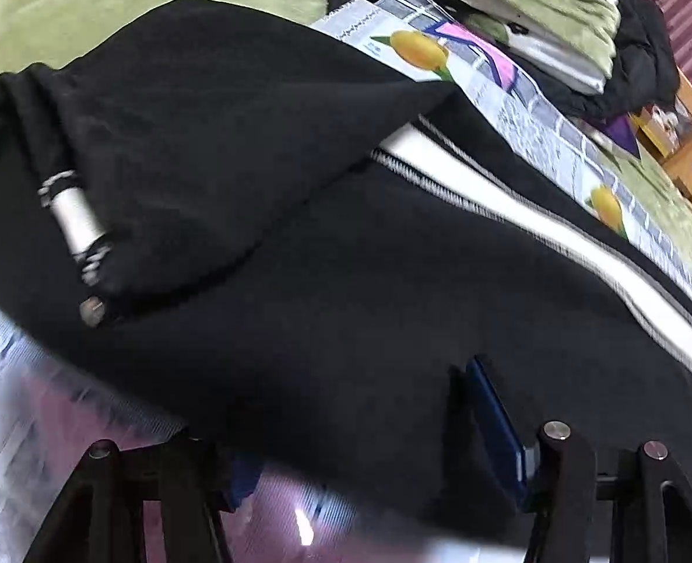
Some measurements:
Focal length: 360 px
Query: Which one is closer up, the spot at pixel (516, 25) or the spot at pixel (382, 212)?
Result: Looking at the spot at pixel (516, 25) and the spot at pixel (382, 212), what sits nearer the lens is the spot at pixel (382, 212).
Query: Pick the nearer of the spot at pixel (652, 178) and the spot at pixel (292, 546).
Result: From the camera's viewpoint, the closer of the spot at pixel (652, 178) and the spot at pixel (292, 546) is the spot at pixel (292, 546).
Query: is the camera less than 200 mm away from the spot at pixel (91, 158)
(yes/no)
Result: yes
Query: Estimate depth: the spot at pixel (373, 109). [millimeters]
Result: The camera depth at the spot at pixel (373, 109) is 164 mm.
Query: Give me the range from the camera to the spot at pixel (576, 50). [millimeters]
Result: From the viewpoint of this photo, the spot at pixel (576, 50) is 300 mm away.
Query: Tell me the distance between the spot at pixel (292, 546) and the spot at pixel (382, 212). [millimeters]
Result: A string stretched from the spot at pixel (292, 546) to the spot at pixel (382, 212) would measure 135 mm.
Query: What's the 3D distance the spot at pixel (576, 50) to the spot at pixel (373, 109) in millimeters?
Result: Going straight from the spot at pixel (576, 50) to the spot at pixel (373, 109) covers 352 mm.
